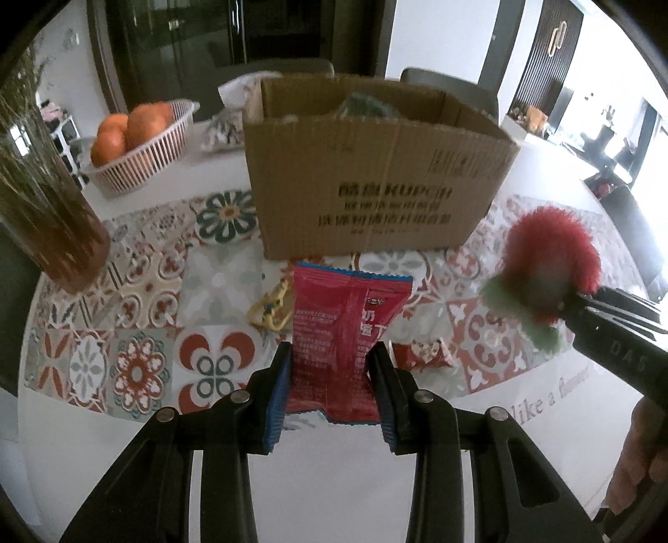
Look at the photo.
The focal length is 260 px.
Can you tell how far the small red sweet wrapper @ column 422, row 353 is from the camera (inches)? ~8.1 inches
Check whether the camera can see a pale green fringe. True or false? True
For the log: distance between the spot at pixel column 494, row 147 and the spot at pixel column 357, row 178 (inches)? ~4.7 inches
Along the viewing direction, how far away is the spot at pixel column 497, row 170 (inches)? ~7.0 inches
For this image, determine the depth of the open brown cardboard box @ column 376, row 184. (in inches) ~7.4 inches
